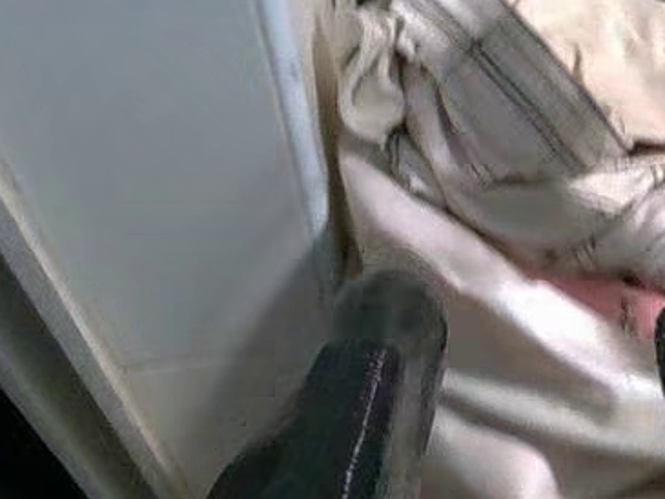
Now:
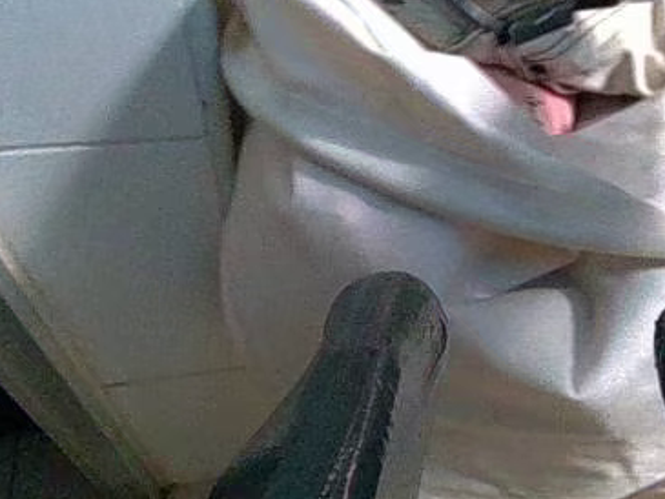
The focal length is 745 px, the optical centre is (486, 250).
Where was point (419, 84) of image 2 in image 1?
[520, 320]
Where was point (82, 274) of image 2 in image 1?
hidden
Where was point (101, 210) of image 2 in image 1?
[244, 416]
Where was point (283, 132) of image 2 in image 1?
hidden
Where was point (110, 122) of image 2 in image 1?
[251, 342]
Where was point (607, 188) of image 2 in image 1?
out of view
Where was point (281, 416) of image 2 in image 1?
on the gripper
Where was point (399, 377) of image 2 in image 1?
on the gripper
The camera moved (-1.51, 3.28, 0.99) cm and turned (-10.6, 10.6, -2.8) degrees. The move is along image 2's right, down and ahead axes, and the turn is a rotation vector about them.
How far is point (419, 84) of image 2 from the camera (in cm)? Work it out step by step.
Match in image 1: (520, 320)
Lens distortion: small
Without the rotation = (520, 320) rotated by (10.6, -10.6, 2.8) degrees = (381, 180)
Parallax in y = 180 - 84 = 96 px
Pixels from centre = 180 - 250 = -70 px
Depth = (focal length · move down - pixels from centre · move ahead) / parallax = (745 · 3.28 - (-70) · 0.99) / 96 = (2443.6 - (-69.3)) / 96 = 2512.9 / 96 = 26.2 cm
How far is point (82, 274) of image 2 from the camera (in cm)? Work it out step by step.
Match in image 1: hidden, so can't triangulate
Estimated depth ≈ 46.1 cm
